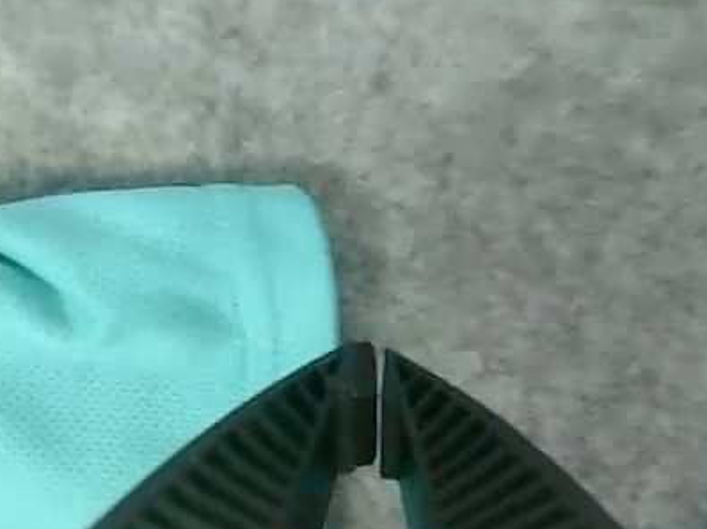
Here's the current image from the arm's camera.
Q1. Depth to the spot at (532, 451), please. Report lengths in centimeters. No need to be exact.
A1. 10

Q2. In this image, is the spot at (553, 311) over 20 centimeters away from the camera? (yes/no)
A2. no

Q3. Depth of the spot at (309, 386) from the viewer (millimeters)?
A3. 123

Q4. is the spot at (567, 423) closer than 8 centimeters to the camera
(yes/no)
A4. no

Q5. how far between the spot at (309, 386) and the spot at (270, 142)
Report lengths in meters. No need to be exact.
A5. 0.06

